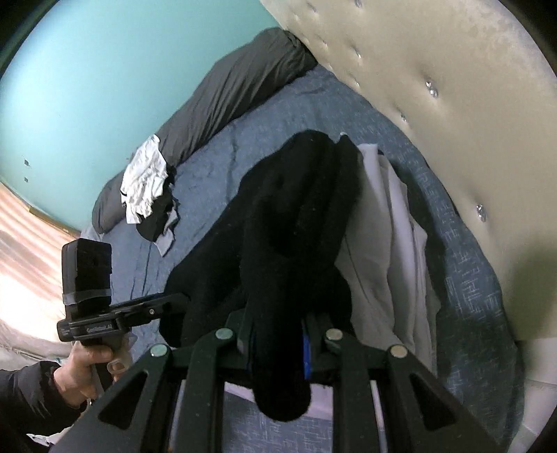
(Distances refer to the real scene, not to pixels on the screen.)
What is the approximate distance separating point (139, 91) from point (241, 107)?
72.1cm

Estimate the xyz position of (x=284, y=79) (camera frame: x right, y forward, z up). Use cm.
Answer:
(2.3, 61.9, 57.5)

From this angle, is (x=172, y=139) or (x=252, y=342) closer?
(x=252, y=342)

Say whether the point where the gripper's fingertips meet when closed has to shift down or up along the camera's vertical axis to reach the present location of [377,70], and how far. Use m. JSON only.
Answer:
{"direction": "up", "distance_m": 0.325}

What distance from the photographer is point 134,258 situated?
754 mm

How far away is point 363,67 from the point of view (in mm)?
288

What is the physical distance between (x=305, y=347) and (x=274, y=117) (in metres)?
0.643

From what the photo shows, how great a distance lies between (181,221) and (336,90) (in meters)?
0.581

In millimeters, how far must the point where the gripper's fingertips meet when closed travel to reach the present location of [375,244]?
79

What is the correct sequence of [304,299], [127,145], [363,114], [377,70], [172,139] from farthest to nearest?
[127,145]
[172,139]
[363,114]
[377,70]
[304,299]

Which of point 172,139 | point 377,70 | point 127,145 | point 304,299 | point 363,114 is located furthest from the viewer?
point 127,145

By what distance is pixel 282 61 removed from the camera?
0.554 m

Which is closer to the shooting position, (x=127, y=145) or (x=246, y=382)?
(x=246, y=382)

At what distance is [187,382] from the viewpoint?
0.051 m

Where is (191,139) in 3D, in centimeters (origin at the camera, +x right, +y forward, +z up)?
(-37.9, 80.6, 43.0)

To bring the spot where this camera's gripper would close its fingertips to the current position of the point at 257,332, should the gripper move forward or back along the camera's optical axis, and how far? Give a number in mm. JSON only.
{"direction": "back", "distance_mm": 46}

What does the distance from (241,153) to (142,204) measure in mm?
565

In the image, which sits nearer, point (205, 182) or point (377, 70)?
point (377, 70)

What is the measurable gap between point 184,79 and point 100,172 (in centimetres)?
103.5

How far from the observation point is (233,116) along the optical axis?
29.16 inches

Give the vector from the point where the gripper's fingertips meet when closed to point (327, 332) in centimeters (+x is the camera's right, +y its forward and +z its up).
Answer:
(1.8, -5.1, -0.1)

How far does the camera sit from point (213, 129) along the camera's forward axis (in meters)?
0.778

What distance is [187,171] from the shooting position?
30.73 inches

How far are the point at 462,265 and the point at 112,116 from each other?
5.314 ft

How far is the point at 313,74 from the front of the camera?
53.6 centimetres

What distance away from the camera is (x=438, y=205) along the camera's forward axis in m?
0.208

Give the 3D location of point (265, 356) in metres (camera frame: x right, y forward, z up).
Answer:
(-0.005, 0.077, -0.047)
